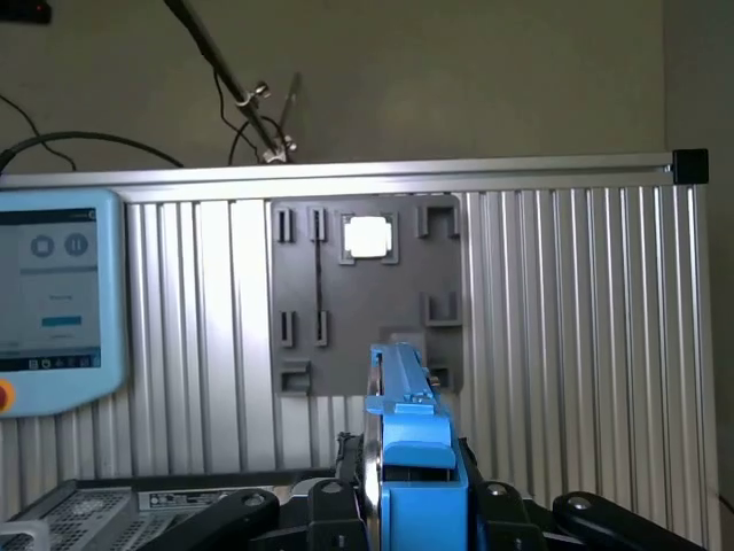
Using depth, how far is the spot at (467, 196) from the spot at (702, 202)? I need it in cm. A rough figure will do.
=> Around 27 centimeters, point to point.
Let me know the depth of the spot at (337, 406). I need it in cm. A rough figure will do.
=> It's about 50 centimeters away.
If I'm looking through this camera, how far away is the spot at (660, 462)? I need it in cm. A rough figure will do.
=> Around 51 centimeters.
